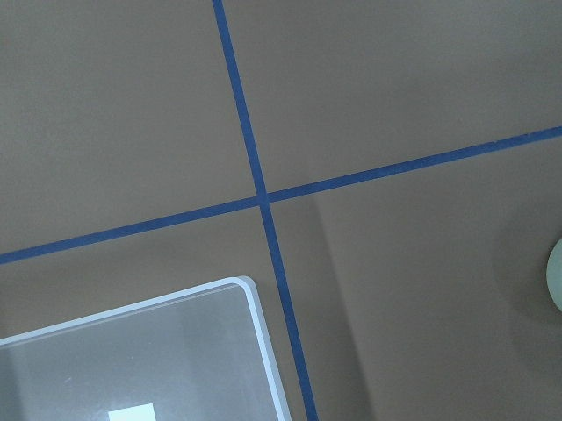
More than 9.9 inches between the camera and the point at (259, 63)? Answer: Yep
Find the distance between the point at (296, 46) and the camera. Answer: About 15.8 inches
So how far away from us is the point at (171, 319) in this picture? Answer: About 15.6 inches
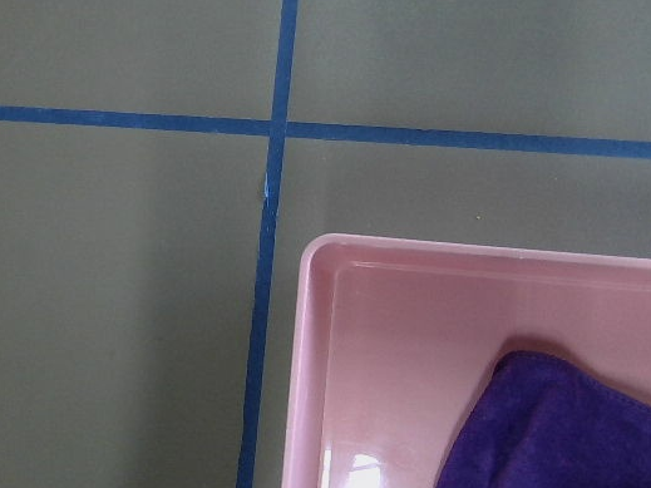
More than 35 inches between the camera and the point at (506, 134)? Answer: Nope
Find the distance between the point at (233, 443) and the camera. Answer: About 14.1 inches
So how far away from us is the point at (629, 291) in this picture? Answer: About 13.6 inches
